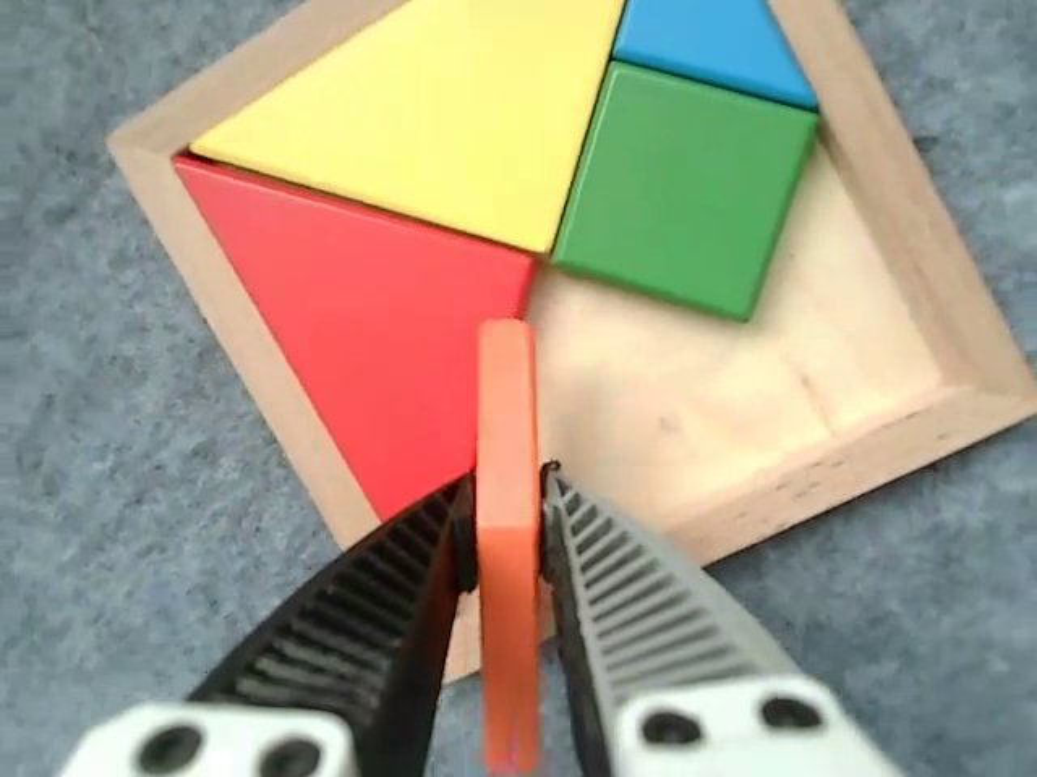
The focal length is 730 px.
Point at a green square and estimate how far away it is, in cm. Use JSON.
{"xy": [689, 186], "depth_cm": 12.1}
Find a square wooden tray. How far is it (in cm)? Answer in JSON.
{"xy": [738, 397], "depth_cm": 13.3}
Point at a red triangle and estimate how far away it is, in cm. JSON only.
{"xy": [381, 332], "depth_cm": 13.1}
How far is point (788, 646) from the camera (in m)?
0.140
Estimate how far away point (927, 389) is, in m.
0.129
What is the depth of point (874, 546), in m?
0.136
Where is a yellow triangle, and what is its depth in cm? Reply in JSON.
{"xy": [438, 114], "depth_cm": 12.5}
